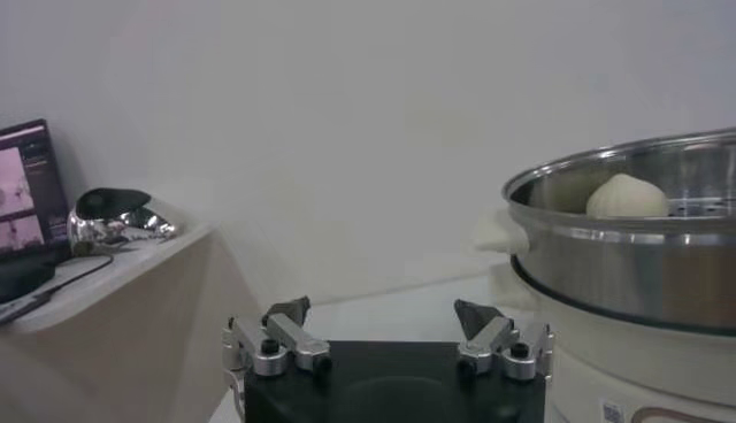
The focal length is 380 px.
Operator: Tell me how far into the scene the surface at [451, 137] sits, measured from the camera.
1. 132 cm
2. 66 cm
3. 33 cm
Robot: 2. 66 cm
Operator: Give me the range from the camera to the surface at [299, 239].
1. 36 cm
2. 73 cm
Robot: 2. 73 cm
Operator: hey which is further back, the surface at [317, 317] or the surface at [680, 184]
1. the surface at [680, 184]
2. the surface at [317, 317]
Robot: 2. the surface at [317, 317]
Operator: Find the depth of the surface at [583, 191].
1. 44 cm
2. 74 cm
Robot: 1. 44 cm
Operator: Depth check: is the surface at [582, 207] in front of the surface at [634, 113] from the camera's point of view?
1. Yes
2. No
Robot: 1. Yes
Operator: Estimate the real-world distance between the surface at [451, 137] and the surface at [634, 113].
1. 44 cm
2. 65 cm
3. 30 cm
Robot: 3. 30 cm
